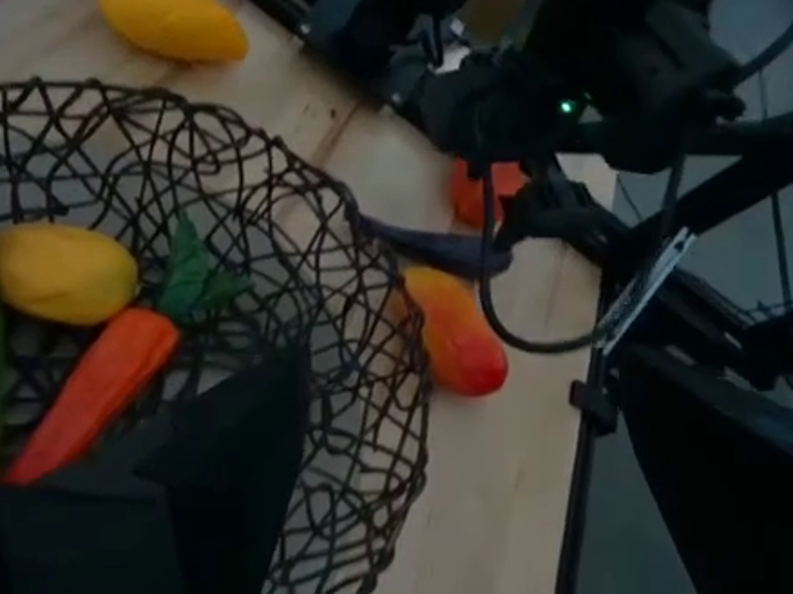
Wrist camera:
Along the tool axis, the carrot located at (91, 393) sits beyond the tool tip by 17.1 cm.
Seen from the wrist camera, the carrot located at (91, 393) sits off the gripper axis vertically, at 11.0 cm down.
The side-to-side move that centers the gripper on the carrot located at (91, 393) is 18.5 cm left.
